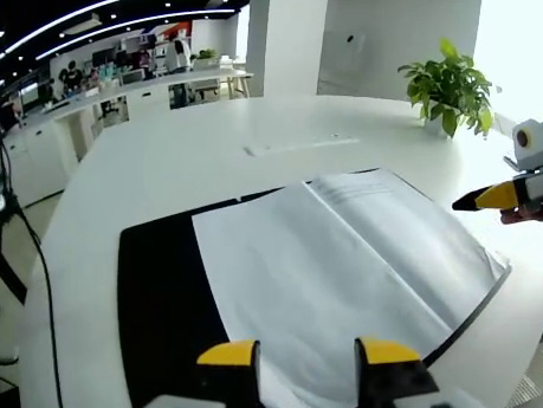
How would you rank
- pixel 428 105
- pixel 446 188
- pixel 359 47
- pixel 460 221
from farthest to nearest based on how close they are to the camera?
pixel 359 47 → pixel 428 105 → pixel 446 188 → pixel 460 221

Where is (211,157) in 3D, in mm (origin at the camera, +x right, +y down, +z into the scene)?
(-125, -95, 500)

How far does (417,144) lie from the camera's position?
62.2 cm

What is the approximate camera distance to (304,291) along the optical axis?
0.233m

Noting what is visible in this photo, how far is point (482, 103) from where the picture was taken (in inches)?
23.02

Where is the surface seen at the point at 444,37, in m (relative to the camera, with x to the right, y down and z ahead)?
(1.663, -1.805, 1.679)

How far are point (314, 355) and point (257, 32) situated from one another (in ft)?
10.189

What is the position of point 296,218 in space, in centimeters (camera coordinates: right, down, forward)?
(3.2, 1.8, 32.6)

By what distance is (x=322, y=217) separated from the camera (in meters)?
0.322

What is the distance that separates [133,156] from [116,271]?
37.4 centimetres

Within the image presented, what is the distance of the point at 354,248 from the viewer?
0.895 feet

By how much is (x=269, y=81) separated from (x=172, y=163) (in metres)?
2.536

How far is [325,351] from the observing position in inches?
7.07

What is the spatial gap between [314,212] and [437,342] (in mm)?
221

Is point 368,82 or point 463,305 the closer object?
point 463,305

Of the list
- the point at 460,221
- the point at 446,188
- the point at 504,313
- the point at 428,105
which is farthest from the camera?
the point at 428,105

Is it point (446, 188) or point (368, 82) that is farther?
point (368, 82)

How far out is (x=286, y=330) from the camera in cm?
20.0

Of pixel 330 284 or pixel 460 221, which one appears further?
pixel 460 221

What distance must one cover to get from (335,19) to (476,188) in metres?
3.603

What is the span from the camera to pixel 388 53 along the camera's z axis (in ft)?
7.665

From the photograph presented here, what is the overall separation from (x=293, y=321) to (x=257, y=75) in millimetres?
2975

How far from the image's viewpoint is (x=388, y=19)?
2.152 meters
